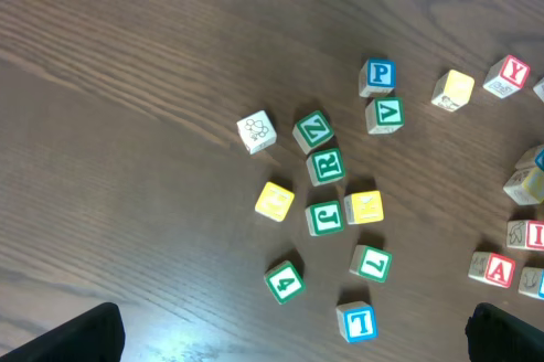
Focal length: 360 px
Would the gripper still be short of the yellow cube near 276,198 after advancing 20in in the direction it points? no
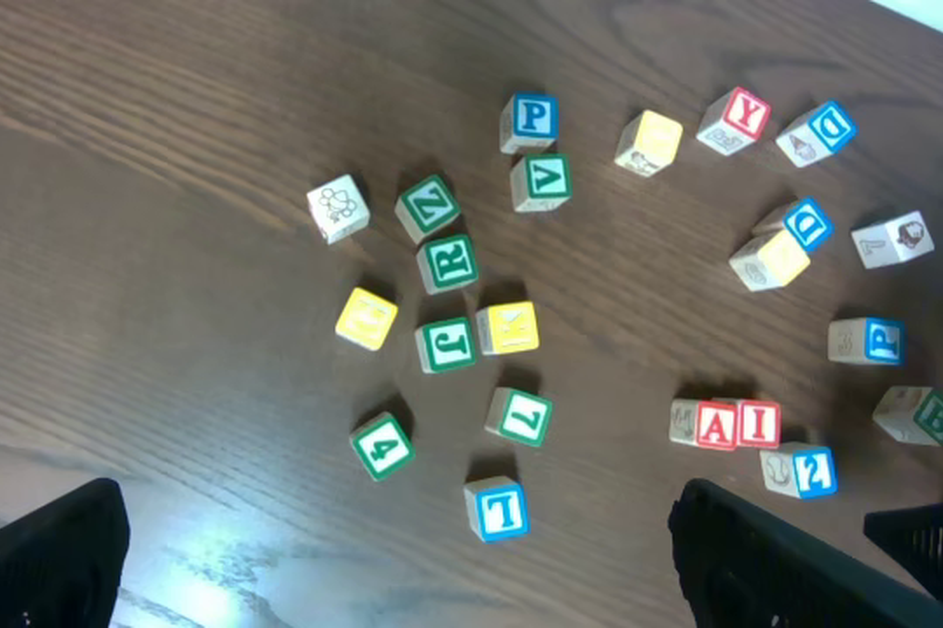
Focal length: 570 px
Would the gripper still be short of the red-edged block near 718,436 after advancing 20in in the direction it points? no
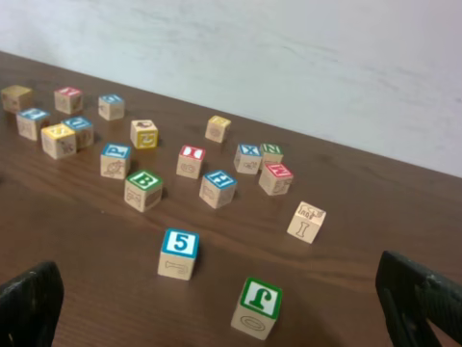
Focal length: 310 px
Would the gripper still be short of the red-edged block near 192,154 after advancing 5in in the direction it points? yes
